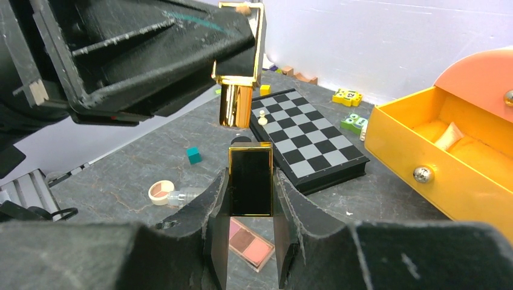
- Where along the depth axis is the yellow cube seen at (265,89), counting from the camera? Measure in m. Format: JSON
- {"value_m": 0.757}
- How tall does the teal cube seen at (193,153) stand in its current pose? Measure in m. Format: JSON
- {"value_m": 0.025}
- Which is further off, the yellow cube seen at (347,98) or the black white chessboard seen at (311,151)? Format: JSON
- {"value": "yellow cube"}
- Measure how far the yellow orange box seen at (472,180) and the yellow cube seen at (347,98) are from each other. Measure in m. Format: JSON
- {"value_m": 0.447}
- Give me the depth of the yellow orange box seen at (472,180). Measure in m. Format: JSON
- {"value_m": 0.278}
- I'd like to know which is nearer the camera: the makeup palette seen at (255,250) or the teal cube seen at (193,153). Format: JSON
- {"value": "makeup palette"}
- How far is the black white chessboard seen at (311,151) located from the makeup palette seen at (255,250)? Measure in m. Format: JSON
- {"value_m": 0.218}
